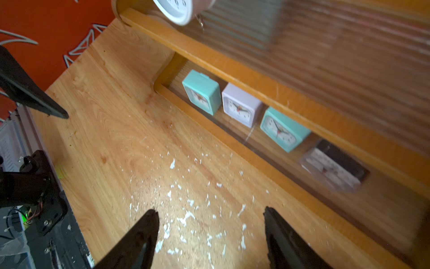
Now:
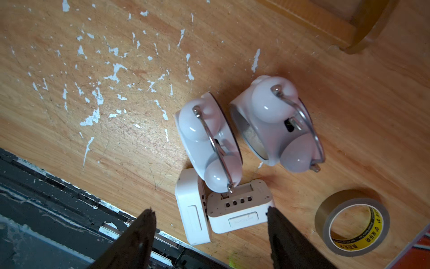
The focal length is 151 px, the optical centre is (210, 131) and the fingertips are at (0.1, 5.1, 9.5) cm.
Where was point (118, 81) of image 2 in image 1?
[185, 225]
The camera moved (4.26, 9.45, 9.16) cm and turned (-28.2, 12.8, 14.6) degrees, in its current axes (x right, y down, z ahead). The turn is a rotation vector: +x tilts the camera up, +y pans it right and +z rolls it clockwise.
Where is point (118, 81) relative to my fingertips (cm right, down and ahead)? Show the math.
Match in image 1: (185, 225)
Lens distortion: small, but non-square pixels can throw off triangulation
Estimated depth ~ 21.2 cm
Right of the camera ~ -12.9 cm
Down from the camera ~ -6.5 cm
Offset = (right, down, depth) - fingertips = (-12.9, -6.5, 21.2) - (0.1, 5.1, 9.5) = (-13.0, -11.6, 11.7) cm
Would the fingertips close on that exact spot? no
